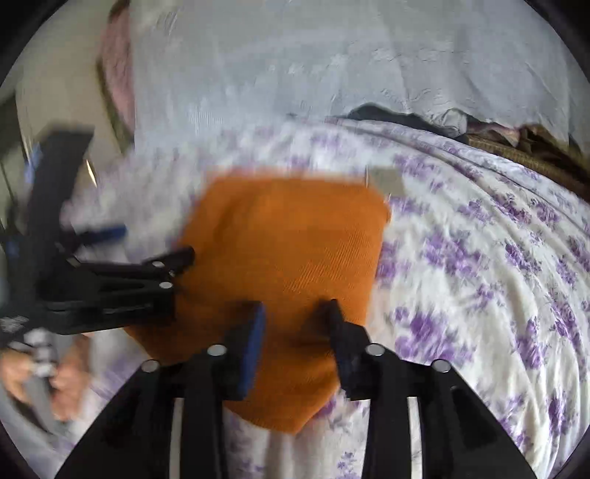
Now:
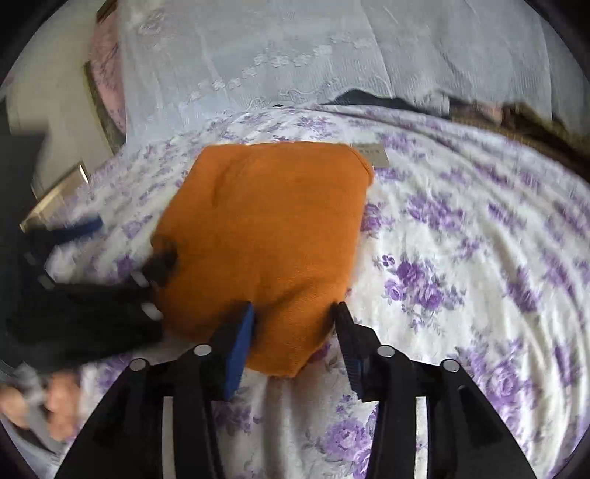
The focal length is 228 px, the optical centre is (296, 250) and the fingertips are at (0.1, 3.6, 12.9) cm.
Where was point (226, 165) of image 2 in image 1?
[234, 199]
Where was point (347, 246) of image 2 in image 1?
[361, 294]
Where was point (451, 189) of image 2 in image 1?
[469, 227]
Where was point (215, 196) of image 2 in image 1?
[223, 235]
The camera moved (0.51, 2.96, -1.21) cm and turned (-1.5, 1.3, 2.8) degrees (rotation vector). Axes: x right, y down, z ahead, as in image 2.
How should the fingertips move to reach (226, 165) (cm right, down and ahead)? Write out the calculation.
Match in image 1: (234, 199)
Lens distortion: too large to triangulate
Depth by eye: about 19.9 cm
Right of the camera: about -6.6 cm
Down from the camera: about -8.1 cm
From the fingertips = (right, down, depth) - fingertips = (-6.6, -8.1, 19.9) - (0.1, 3.6, 12.9) = (-6.7, -11.7, 7.0) cm
Is that point where the fingertips would close? no
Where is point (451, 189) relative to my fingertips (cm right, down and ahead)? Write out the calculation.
Match in image 1: (469, 227)
Lens distortion: too large to triangulate
Depth by eye: about 21.0 cm
Right of the camera: about 17.9 cm
Down from the camera: about -7.0 cm
From the fingertips = (right, down, depth) - fingertips = (17.9, -7.0, 21.0) - (0.1, 3.6, 12.9) = (17.8, -10.6, 8.1) cm
Is that point where the fingertips would close? no
